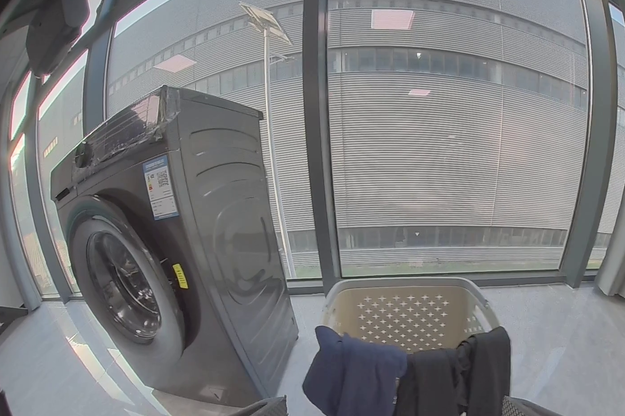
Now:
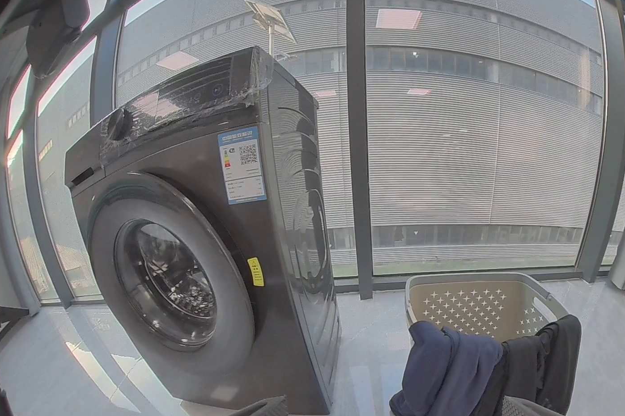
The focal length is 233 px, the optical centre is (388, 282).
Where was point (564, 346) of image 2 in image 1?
[485, 362]
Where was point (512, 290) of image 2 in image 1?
[454, 296]
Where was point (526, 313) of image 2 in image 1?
[469, 322]
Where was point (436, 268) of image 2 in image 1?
[406, 271]
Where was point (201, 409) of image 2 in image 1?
[165, 397]
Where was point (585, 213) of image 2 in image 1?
[569, 215]
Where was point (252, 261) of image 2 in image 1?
[176, 267]
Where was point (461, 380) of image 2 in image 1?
[359, 389]
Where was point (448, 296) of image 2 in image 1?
[382, 300]
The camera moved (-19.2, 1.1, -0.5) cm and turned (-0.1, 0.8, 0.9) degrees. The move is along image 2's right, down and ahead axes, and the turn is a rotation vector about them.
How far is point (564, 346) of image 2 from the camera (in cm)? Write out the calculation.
Match in image 1: (485, 362)
Lens distortion: too large to triangulate
Depth by eye ≈ 40.8 cm
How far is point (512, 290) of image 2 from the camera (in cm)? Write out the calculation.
Match in image 1: (454, 296)
Lens distortion: too large to triangulate
Depth by eye ≈ 64.4 cm
